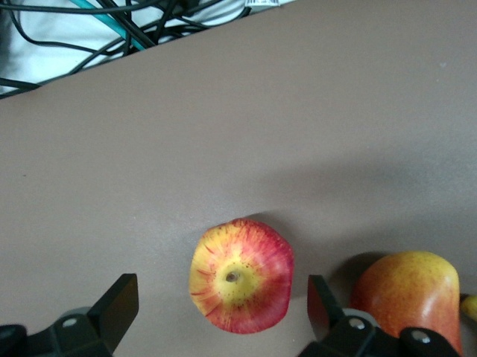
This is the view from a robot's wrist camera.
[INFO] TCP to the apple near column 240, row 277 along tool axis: 0.4 inches
